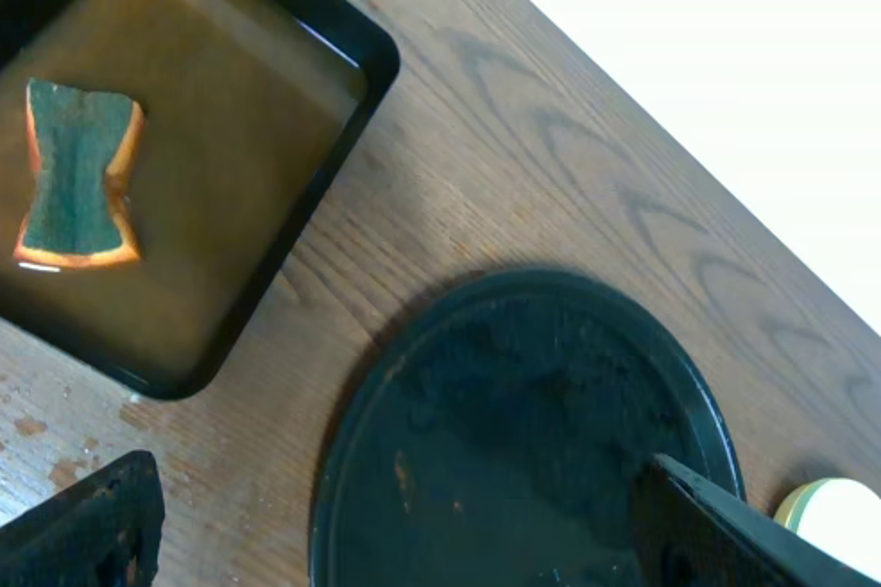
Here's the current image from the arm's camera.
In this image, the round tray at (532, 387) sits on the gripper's right.
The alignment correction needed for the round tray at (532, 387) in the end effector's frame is 9.6 cm right and 18.1 cm down.
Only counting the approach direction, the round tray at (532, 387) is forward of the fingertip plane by 26.9 cm.
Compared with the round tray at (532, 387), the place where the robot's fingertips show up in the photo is lower.
